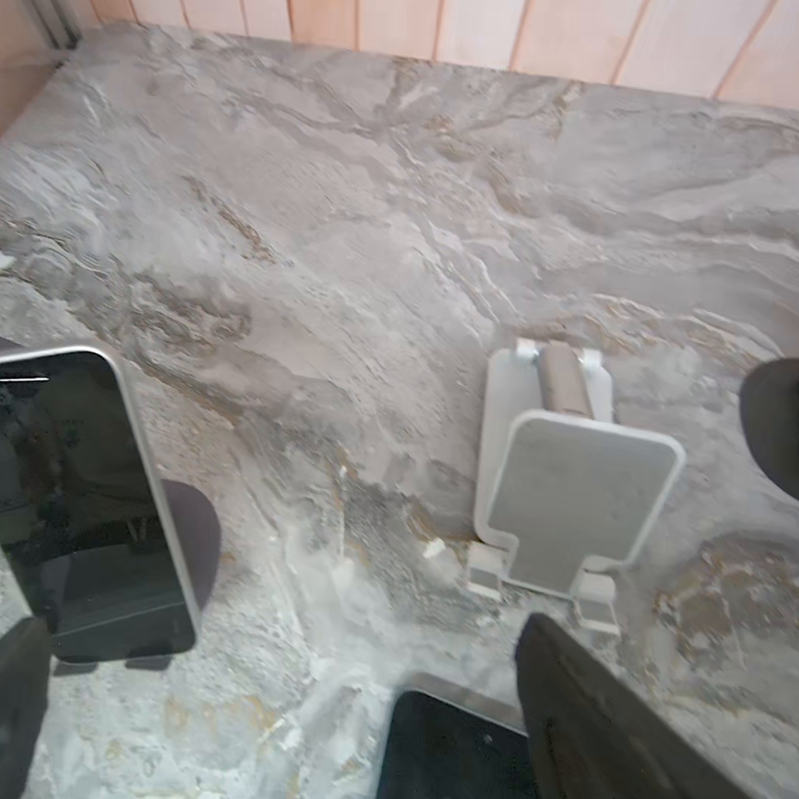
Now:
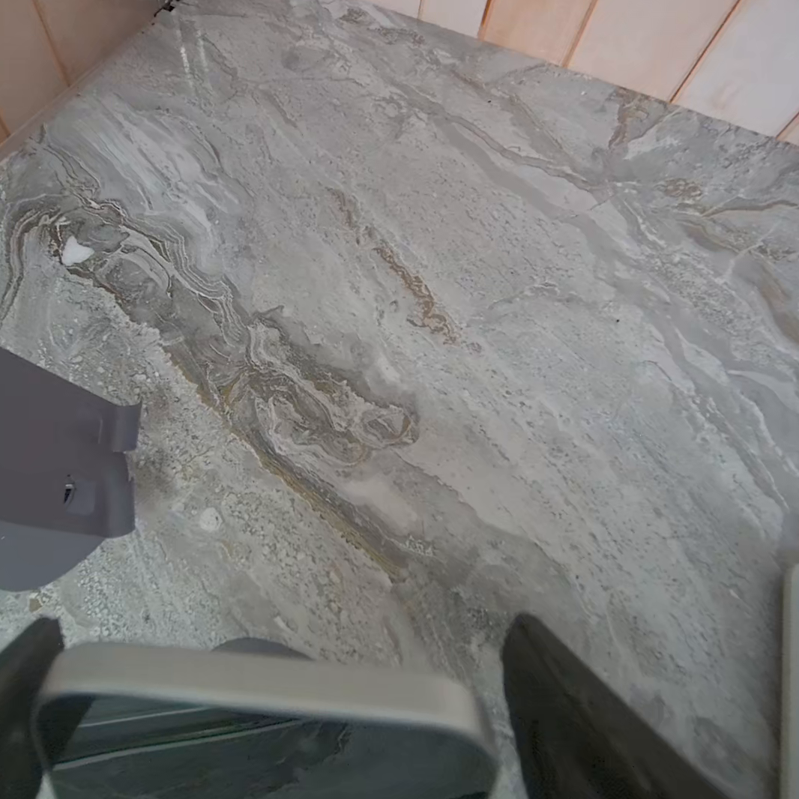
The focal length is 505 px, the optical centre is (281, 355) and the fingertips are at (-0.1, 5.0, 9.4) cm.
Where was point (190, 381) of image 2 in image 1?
[91, 330]
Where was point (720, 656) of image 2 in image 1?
[448, 422]
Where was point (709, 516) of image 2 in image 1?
[445, 338]
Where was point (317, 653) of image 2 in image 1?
[185, 479]
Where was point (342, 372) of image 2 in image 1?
[196, 301]
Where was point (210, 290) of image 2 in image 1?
[101, 266]
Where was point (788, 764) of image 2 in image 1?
[479, 472]
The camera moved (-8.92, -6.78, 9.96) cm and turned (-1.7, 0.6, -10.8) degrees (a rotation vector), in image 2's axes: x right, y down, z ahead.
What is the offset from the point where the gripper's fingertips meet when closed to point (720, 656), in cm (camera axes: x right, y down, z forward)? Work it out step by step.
Same point in image 1: (448, 422)
Lens distortion: small
Without the rotation = (448, 422) rotated by (1.7, -0.6, 10.8) degrees = (428, 436)
Shift in x = 428 - 720 = -292 px
Pixels from centre = 428 - 281 = 147 px
Depth = (focal length · move right - pixels from centre · move ahead) / shift = (505 · (-8.92) - 147 · 9.96) / (-292) = (-4504.6 - 1464.12) / (-292) = -5968.72 / (-292) = 20.4 cm
Right of the camera ≈ 17.9 cm
Down from the camera ≈ 11.4 cm
From the fingertips = (right, down, depth) - fingertips = (17.9, 11.4, 20.4) - (-0.1, 5.0, 9.4) = (18.0, 6.4, 11.0) cm
If I closed now, would that point be between the fingertips? no
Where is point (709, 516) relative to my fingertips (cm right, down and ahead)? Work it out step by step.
Same point in image 1: (445, 338)
Lens distortion: small
Without the rotation = (445, 338) rotated by (1.7, -0.6, 10.8) degrees = (441, 354)
Shift in x = 441 - 709 = -268 px
Pixels from centre = 441 - 281 = 160 px
Depth = (focal length · move right - pixels from centre · move ahead) / shift = (505 · (-8.92) - 160 · 9.96) / (-268) = (-4504.6 - 1593.6) / (-268) = -6098.2 / (-268) = 22.8 cm
Right of the camera ≈ 19.5 cm
Down from the camera ≈ 6.8 cm
From the fingertips = (right, down, depth) - fingertips = (19.5, 6.8, 22.8) - (-0.1, 5.0, 9.4) = (19.6, 1.8, 13.4) cm
If I closed now, would that point be between the fingertips? no
